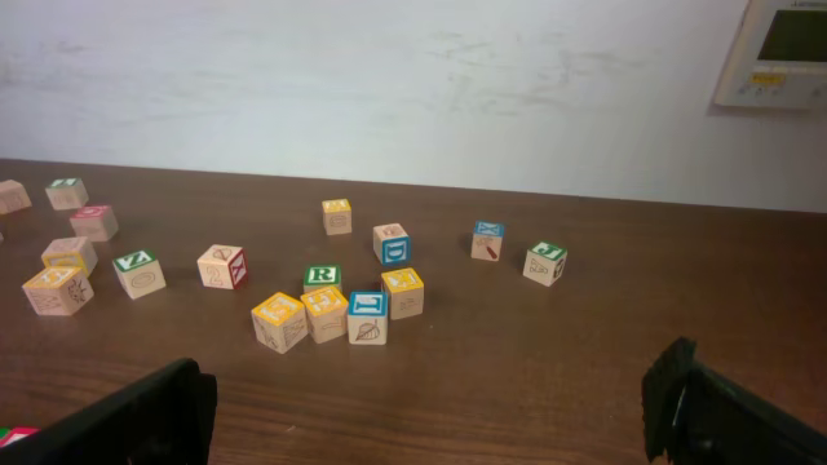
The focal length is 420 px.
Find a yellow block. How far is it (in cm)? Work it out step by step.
Position in the image: (403, 279)
Edges: (385, 283), (418, 277)
Apparent size = sqrt((418 - 385)**2 + (283 - 277)**2) = 34 px
Real size ~ 3.0 cm
Distance from the camera = focal length * real size / apparent size = 420 * 3.0 / 34 = 37.1 cm
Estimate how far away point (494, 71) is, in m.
0.542
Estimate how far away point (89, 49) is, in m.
0.585
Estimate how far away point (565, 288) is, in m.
0.414
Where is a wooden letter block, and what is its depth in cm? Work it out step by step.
Position in the image: (326, 302)
Edges: (321, 288), (334, 338)
Apparent size = sqrt((334 - 321)**2 + (338 - 288)**2) = 52 px
Real size ~ 4.2 cm
Distance from the camera = focal length * real size / apparent size = 420 * 4.2 / 52 = 33.9 cm
